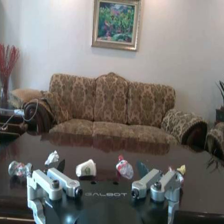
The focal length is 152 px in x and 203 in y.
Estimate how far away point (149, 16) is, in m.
2.57
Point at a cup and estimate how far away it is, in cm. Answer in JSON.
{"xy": [86, 168], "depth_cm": 80.8}
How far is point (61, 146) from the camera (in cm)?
118.1
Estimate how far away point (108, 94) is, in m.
2.40
